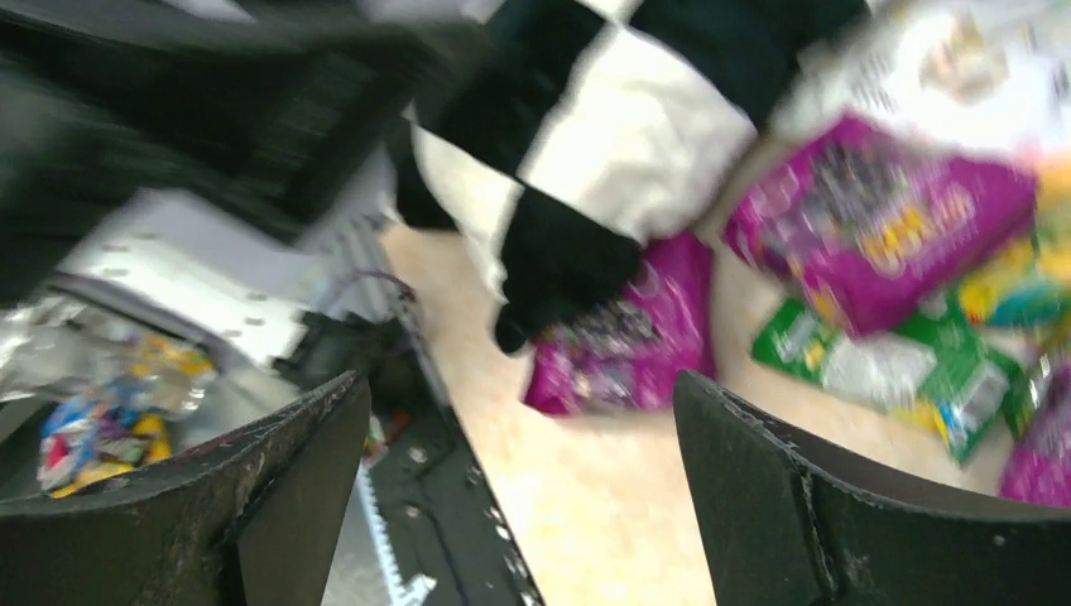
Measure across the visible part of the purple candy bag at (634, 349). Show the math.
Actual size: about 16.7 cm
Edges: (557, 415), (710, 285)
Apparent size = sqrt((710 - 557)^2 + (415 - 285)^2) = 201 px
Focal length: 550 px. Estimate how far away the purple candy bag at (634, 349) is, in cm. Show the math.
Distance = focal length * actual size / apparent size = 550 * 16.7 / 201 = 45.7 cm
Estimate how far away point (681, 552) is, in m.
0.397
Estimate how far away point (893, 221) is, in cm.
34.9
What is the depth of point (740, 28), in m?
0.426
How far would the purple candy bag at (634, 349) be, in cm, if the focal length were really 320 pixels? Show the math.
Distance = focal length * actual size / apparent size = 320 * 16.7 / 201 = 26.6 cm
